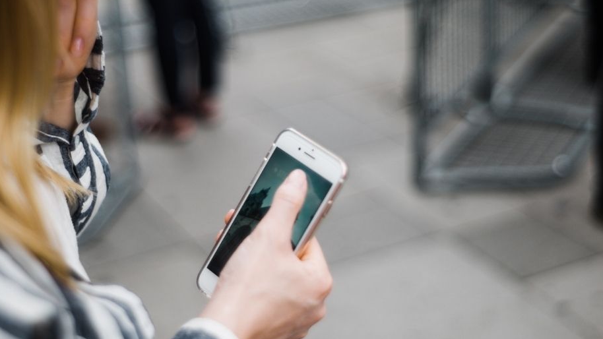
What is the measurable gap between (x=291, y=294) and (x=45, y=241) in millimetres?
313

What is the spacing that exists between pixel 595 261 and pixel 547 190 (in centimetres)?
61

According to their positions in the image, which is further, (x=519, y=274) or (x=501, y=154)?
(x=501, y=154)

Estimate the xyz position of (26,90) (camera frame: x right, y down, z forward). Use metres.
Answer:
(-0.28, -0.08, 0.85)

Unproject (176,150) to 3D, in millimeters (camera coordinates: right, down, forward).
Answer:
(-667, -100, 4487)

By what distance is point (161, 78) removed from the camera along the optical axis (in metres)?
4.60

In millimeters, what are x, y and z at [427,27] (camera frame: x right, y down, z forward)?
(555, -625, 3707)

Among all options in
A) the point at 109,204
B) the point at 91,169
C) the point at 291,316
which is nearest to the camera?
the point at 291,316

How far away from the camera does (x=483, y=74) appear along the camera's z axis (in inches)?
181

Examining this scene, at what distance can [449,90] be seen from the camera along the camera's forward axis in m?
4.31

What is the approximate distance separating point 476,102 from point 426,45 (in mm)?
1050

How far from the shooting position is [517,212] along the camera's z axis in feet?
12.0

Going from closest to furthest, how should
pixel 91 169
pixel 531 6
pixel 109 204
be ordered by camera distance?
pixel 91 169
pixel 109 204
pixel 531 6

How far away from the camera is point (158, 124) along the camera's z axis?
4.63 meters

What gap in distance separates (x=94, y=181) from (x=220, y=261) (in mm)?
241

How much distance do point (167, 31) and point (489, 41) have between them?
66.3 inches

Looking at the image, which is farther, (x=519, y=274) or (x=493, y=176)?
(x=493, y=176)

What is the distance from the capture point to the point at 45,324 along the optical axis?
0.75 m

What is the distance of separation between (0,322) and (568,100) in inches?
172

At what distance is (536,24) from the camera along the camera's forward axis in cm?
568

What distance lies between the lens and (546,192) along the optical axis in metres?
3.78

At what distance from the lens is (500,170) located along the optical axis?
3927mm

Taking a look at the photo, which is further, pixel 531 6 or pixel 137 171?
pixel 531 6
